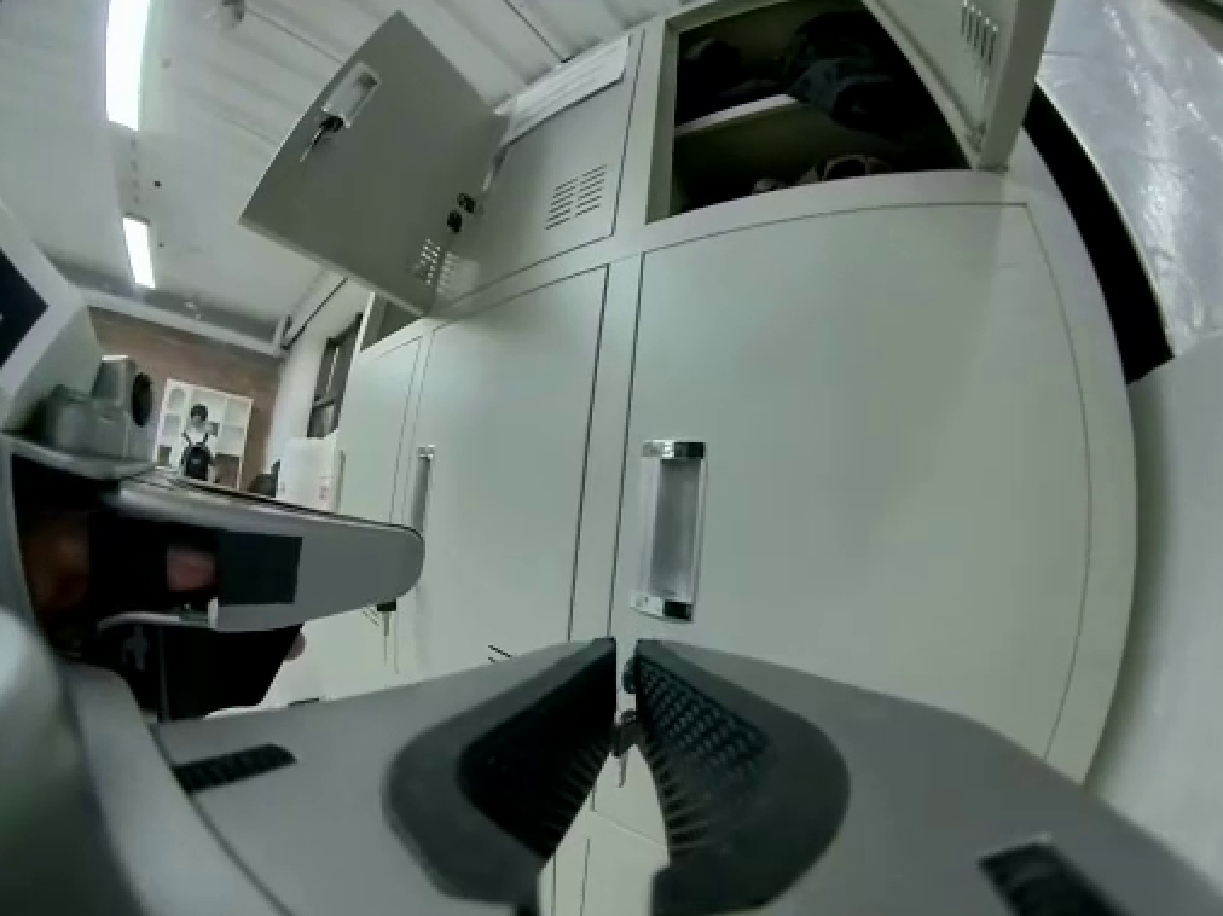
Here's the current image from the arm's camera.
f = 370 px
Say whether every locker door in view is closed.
No, some of the upper locker doors are open.
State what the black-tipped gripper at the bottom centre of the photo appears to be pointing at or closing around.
A key in a locker door's lock
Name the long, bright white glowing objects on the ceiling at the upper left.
Ceiling light fixtures
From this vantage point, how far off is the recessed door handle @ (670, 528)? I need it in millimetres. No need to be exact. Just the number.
216
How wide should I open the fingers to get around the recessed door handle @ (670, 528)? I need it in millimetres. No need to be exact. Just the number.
39
